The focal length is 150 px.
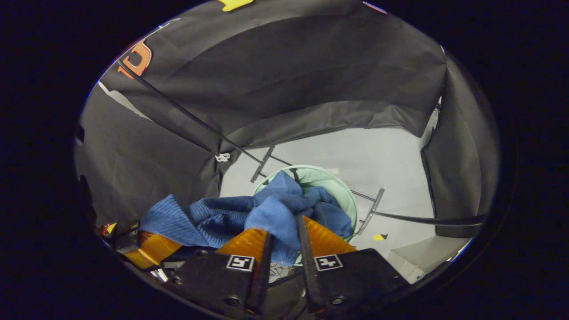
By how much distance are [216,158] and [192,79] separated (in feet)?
2.267

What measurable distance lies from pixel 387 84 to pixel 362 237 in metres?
1.032

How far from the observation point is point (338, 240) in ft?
0.316

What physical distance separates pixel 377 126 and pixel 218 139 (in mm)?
1146

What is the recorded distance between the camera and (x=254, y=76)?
51.3 cm

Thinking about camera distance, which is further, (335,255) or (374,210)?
(374,210)

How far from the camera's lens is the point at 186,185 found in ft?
2.930

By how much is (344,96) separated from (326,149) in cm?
43.5

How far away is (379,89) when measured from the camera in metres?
0.602

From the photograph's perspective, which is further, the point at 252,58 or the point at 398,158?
the point at 398,158

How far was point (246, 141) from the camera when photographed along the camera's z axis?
99.5 cm

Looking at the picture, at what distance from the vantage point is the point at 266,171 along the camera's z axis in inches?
43.12

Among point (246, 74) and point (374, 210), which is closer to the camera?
point (246, 74)

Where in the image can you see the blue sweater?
(266,213)

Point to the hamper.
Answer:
(342, 189)

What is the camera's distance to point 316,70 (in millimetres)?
511

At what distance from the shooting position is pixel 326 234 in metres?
0.110

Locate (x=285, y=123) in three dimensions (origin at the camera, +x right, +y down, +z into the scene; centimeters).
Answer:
(0.0, -30.4, 92.9)

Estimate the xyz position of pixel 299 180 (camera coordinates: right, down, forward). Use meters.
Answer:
(0.045, 0.060, 0.447)
